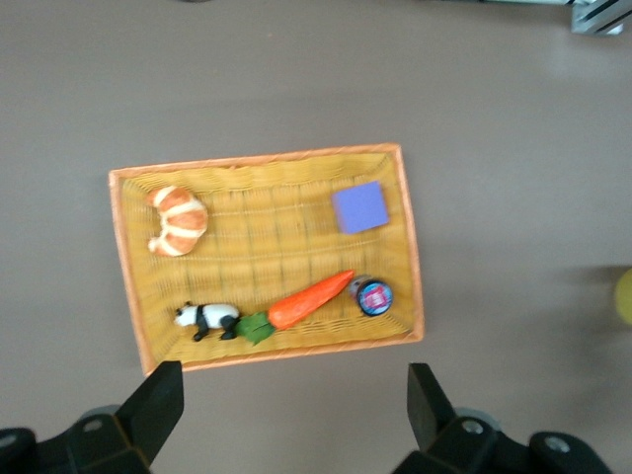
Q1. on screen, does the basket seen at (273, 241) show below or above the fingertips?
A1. In the frame, the basket seen at (273, 241) is above the fingertips.

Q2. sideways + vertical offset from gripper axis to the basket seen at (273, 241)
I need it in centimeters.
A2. Shift 6.0 centimetres left and 2.5 centimetres up.

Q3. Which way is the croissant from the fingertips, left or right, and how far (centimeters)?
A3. 17.5 centimetres left to line up with the croissant.

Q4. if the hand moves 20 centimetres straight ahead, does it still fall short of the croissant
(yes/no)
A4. Yes.

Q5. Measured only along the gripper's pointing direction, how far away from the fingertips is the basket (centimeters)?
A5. About 41.9 centimetres, forward only.

